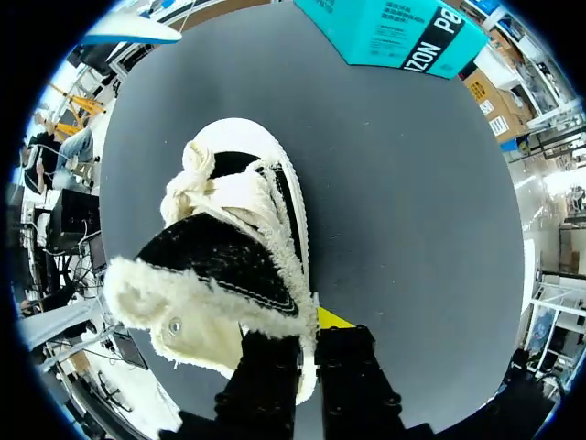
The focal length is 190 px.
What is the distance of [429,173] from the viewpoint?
0.18 meters

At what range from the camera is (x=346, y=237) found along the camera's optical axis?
0.585 ft

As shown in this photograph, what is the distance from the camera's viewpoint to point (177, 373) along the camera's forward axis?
165 mm

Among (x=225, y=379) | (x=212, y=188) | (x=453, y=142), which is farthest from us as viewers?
(x=453, y=142)

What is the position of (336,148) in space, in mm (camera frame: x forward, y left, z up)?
(181, -31, 86)

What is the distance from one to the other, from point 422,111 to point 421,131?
0.04m

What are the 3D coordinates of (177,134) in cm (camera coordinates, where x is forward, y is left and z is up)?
(17.4, 15.7, 12.1)

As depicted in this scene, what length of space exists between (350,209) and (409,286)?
0.10 metres

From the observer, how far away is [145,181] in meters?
0.17

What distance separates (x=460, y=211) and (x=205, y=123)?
1.077ft

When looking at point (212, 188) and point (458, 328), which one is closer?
point (212, 188)

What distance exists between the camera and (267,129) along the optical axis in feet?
0.58

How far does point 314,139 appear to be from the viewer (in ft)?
0.59

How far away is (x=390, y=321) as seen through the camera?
178 millimetres

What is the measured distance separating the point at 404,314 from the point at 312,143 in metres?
0.21

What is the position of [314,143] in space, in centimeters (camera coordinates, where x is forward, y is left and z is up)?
(18.0, -0.9, 9.0)

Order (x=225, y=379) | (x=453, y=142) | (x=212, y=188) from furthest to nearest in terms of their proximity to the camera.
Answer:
(x=453, y=142) → (x=225, y=379) → (x=212, y=188)

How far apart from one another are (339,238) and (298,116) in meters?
0.14

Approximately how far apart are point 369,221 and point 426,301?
0.386ft

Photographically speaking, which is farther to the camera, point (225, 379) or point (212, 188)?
point (225, 379)

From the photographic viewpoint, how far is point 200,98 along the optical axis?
176mm

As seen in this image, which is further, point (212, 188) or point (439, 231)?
point (439, 231)

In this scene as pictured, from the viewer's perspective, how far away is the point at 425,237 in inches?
7.17
